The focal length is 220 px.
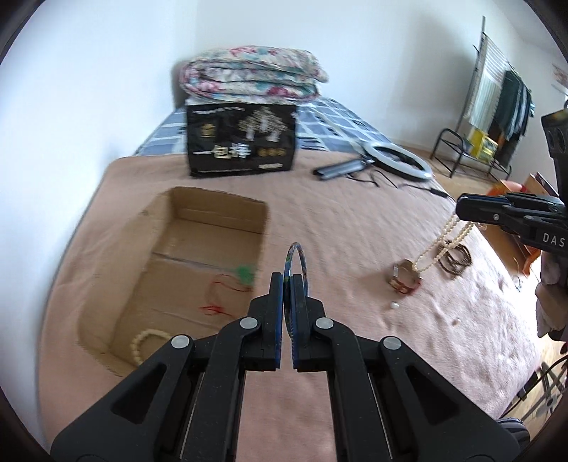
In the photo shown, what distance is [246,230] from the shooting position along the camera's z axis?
331 millimetres

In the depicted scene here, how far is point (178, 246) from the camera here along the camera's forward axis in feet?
0.95

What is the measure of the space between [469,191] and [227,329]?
6.994 feet

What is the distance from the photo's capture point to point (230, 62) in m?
0.78

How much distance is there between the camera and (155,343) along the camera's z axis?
18.5cm

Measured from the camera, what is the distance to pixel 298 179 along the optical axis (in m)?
0.47

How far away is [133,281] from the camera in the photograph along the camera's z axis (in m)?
0.23

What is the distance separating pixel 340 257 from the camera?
1.058ft

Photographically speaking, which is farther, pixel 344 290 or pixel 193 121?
pixel 193 121

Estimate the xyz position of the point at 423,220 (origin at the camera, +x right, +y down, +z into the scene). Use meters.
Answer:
(0.310, -0.009, 0.419)

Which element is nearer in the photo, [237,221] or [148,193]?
[237,221]

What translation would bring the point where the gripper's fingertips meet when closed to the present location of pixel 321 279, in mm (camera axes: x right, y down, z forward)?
(49, 40, 158)

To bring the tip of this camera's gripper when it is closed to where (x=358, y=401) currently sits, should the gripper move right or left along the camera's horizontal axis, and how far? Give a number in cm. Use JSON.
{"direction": "right", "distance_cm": 2.0}

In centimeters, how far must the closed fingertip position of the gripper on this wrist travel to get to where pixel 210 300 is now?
15.1

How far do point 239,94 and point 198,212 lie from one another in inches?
34.02

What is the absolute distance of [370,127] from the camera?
3.164ft

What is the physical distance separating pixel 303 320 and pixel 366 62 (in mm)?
1827

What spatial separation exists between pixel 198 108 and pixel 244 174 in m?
0.17

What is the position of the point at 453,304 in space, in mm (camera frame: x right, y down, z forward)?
(282, 133, 268)

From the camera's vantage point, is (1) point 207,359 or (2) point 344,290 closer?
(1) point 207,359

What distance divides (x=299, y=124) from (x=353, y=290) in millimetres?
720

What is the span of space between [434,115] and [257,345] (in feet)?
7.81

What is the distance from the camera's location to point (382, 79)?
1349mm

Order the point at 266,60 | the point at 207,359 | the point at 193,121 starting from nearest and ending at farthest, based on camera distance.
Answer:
1. the point at 207,359
2. the point at 193,121
3. the point at 266,60

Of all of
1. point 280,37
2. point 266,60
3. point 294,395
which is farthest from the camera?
point 280,37

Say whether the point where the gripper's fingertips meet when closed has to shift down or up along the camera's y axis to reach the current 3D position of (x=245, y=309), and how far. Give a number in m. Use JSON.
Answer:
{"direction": "down", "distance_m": 0.064}

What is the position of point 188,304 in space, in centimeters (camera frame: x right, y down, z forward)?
(-11.5, 9.6, 23.1)
